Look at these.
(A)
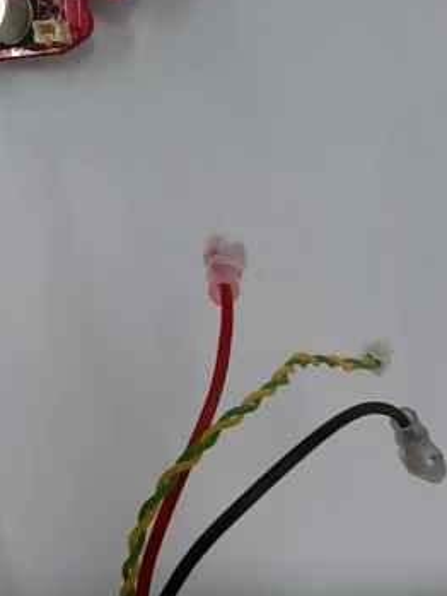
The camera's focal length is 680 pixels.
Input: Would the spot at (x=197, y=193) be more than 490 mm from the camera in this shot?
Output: No.
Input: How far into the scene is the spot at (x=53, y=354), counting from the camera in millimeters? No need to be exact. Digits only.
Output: 221
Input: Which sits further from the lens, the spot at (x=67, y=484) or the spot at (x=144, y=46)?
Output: spot at (x=67, y=484)
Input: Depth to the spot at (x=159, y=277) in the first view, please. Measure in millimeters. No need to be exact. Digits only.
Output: 214
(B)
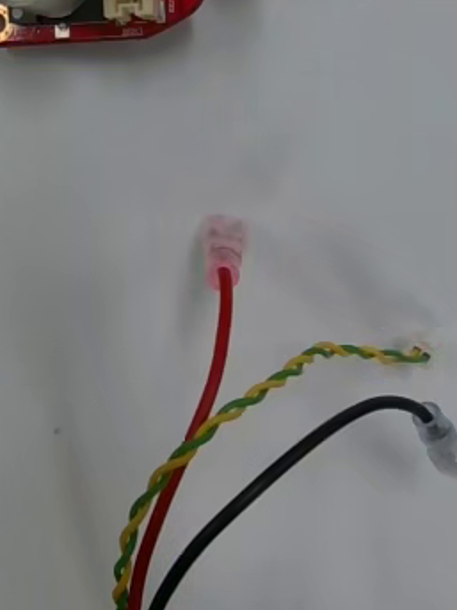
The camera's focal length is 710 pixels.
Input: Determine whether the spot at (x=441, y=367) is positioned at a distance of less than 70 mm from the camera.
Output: No.
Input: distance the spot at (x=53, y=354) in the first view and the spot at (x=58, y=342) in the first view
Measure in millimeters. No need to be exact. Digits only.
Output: 5
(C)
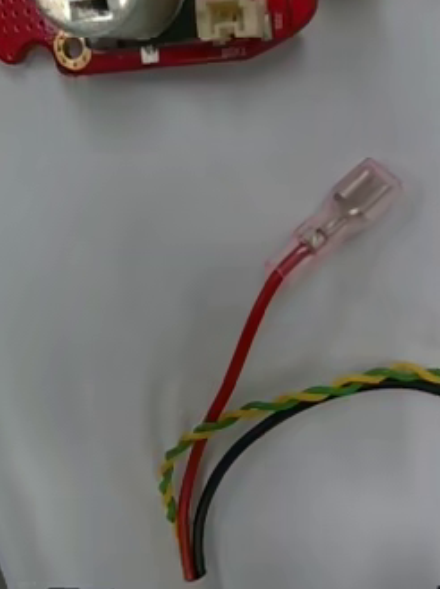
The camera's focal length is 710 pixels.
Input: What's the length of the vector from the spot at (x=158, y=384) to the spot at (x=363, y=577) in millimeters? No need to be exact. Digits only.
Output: 52
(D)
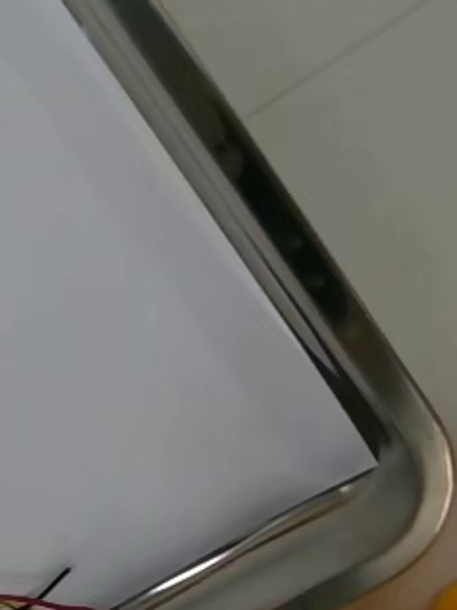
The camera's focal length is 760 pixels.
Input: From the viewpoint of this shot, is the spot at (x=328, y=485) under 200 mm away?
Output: No.
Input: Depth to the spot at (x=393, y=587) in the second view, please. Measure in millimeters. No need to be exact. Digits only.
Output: 154
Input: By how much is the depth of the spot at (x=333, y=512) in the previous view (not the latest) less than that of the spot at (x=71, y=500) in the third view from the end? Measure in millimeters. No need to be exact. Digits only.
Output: 22
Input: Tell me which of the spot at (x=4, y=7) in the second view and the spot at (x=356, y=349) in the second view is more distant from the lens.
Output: spot at (x=356, y=349) in the second view
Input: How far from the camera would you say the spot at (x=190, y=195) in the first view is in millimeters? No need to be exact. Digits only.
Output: 208
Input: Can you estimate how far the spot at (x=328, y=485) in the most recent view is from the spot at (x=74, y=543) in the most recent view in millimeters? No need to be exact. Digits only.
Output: 93
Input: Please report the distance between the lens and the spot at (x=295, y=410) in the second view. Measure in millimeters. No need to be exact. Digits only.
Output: 144
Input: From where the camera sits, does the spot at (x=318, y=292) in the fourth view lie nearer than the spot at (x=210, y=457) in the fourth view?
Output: Yes.
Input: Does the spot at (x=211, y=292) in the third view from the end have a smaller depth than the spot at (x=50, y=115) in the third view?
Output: No.
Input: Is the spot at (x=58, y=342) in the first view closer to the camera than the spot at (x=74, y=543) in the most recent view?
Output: Yes.
